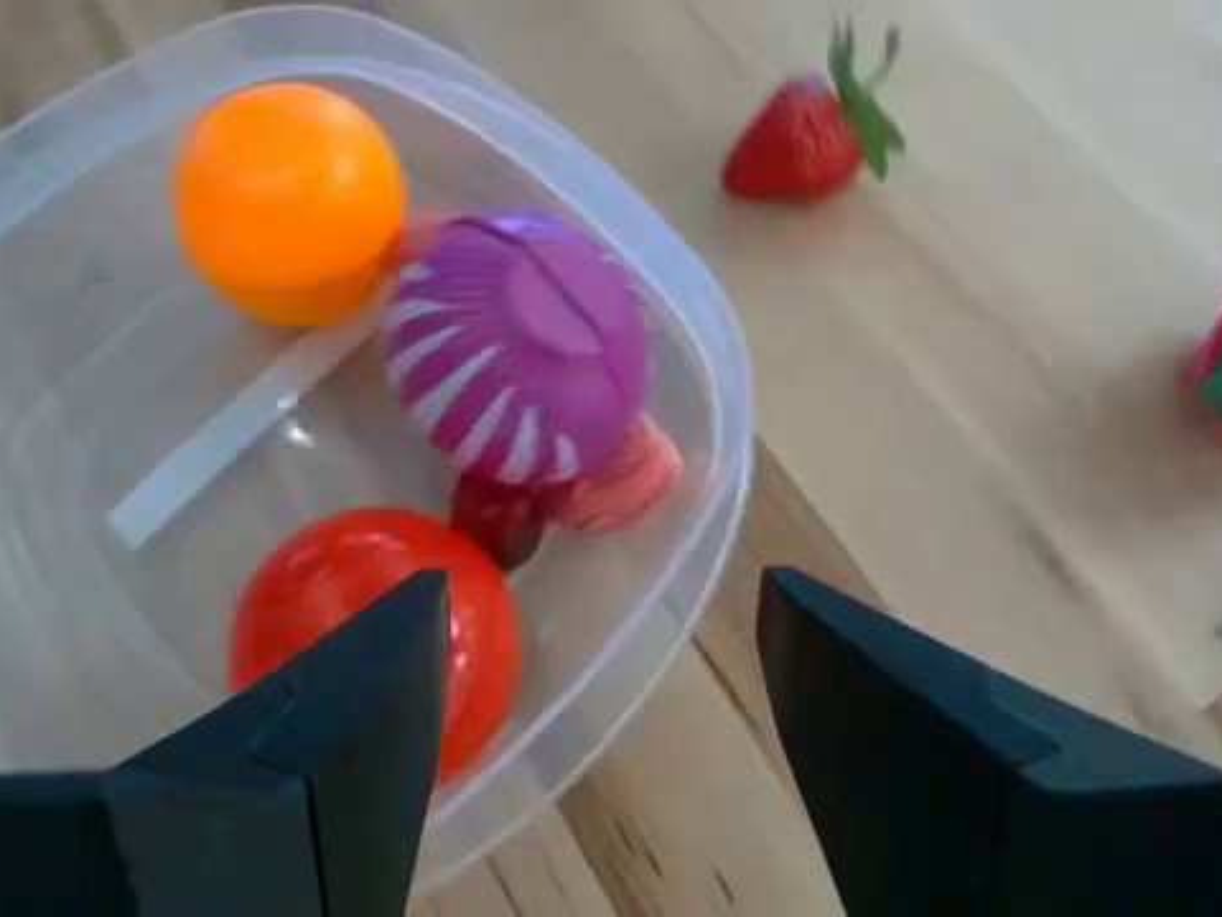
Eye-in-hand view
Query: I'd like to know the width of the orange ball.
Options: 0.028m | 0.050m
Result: 0.050m
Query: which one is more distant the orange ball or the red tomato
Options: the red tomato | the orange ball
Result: the orange ball
